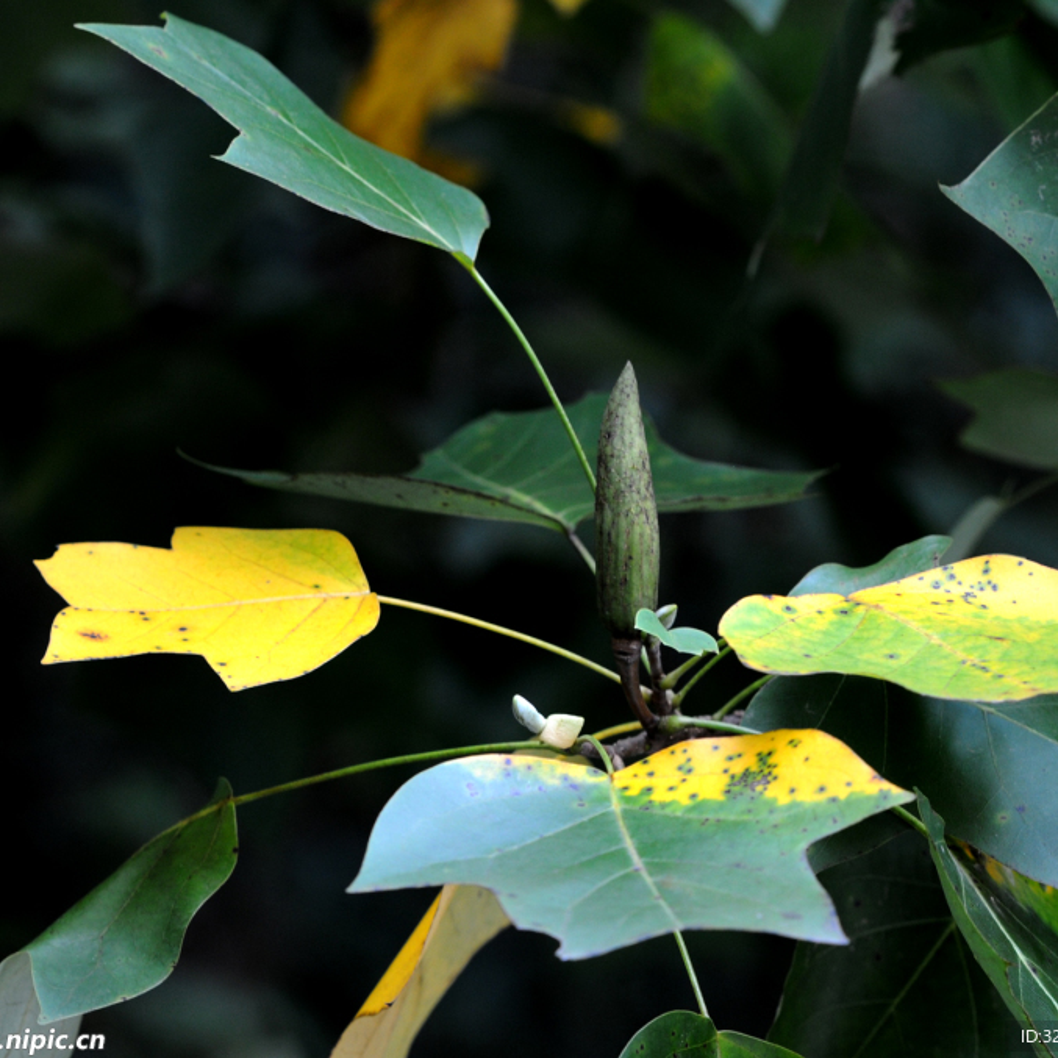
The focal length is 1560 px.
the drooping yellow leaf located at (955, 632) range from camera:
33.1cm.
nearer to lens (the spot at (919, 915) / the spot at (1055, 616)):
The spot at (1055, 616).
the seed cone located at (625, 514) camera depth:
35.4cm.
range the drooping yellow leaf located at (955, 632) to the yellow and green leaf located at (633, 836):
8.1cm.
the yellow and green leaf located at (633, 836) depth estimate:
31.4cm.
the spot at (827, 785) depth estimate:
31.3cm.
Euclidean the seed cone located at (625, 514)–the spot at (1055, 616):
9.6cm.
